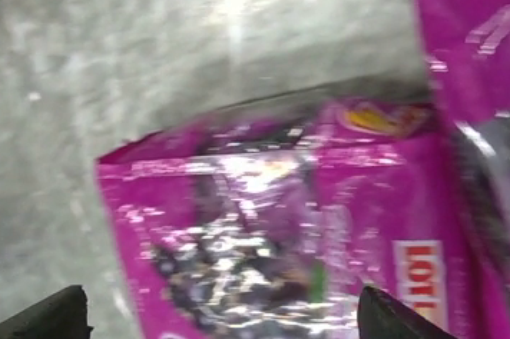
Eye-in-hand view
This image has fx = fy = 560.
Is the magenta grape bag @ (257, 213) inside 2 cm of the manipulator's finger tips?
No
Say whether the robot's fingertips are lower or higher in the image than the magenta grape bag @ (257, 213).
Lower
